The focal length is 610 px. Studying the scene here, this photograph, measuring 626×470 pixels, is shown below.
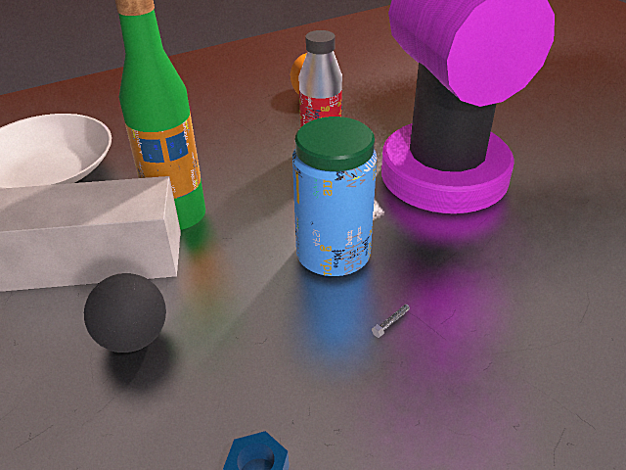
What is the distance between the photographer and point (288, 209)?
64.5cm

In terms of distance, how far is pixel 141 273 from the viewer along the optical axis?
56.2 cm

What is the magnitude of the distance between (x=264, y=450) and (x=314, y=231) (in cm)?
19.0

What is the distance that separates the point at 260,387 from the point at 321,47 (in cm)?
34.4

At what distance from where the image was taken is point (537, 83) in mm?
851

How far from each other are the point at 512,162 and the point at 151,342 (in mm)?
408

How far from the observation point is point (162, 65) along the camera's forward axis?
1.725 ft

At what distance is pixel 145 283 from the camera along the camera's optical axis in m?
0.48

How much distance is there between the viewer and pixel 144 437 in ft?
1.46

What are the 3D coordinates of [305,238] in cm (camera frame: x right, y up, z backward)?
(-0.7, -0.3, -54.4)

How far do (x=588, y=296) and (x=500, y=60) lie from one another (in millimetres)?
223

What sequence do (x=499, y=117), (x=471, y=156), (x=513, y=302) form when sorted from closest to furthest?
(x=513, y=302) < (x=471, y=156) < (x=499, y=117)

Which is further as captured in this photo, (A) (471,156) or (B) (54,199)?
(A) (471,156)

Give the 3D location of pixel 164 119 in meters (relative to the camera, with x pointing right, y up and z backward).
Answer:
(-0.131, 0.102, -0.541)

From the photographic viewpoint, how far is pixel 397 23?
0.59 meters

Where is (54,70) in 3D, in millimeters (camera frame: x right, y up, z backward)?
(-1016, 647, -2402)

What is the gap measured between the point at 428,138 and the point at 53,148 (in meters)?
0.44

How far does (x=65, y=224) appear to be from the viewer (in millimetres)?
521

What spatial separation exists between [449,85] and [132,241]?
1.017 ft

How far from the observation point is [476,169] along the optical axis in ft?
2.08

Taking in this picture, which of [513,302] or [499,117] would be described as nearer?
[513,302]

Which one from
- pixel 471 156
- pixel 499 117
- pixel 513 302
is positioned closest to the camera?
pixel 513 302
